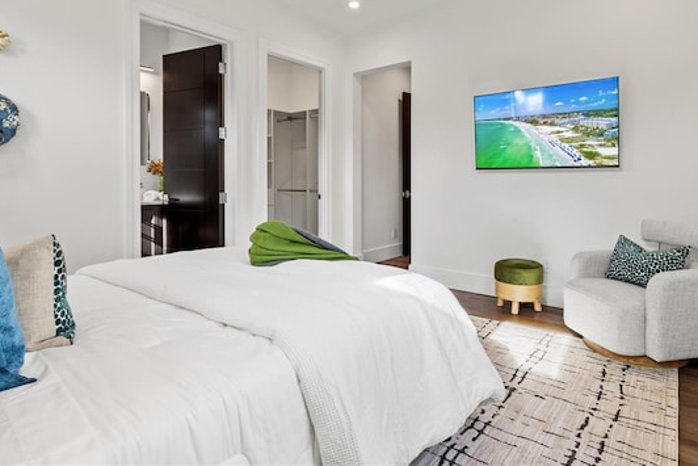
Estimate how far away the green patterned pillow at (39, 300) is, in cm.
121.8
